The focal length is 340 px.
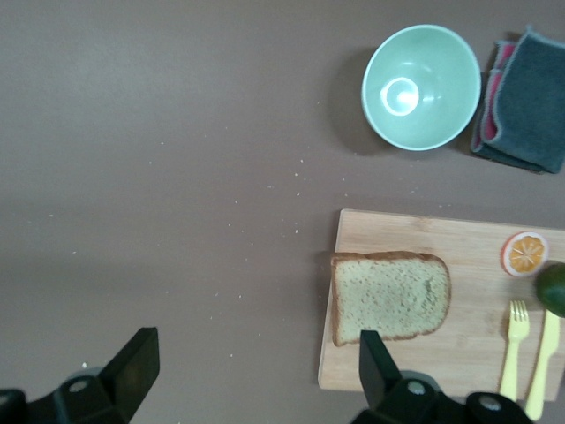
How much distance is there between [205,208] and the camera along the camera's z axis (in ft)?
1.324

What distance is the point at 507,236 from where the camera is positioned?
0.414m

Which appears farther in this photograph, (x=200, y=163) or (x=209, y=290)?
(x=209, y=290)

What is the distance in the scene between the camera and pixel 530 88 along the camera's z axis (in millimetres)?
380

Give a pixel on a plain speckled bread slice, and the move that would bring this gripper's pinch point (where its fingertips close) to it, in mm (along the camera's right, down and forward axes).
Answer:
(391, 297), offset (137, 39, 238)

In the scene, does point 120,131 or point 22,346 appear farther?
point 22,346

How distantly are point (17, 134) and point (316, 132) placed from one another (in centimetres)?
33.6

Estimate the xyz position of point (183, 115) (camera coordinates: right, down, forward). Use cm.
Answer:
(-11.4, -11.0, 38.3)

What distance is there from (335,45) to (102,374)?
37.5cm

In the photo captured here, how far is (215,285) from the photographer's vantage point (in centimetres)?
42.2

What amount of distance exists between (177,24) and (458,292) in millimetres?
455

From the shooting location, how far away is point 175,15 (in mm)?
363

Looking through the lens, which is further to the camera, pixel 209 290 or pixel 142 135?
pixel 209 290

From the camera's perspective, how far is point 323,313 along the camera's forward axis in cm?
43.7

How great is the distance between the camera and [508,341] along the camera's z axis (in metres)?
0.440

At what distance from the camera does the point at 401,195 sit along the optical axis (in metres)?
0.413

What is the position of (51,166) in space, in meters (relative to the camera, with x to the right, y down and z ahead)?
(-0.266, -0.054, 0.386)

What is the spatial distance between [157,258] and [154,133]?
0.482 ft
